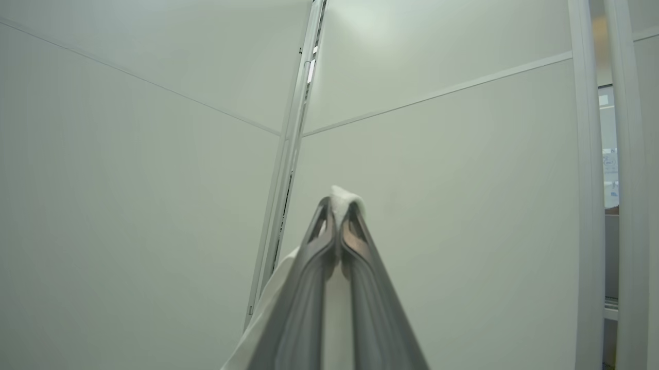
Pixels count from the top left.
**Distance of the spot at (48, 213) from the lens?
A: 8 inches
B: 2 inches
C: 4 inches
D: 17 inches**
D

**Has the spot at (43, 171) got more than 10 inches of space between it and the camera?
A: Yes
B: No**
A

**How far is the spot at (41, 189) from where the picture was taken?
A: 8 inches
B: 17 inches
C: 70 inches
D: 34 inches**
B

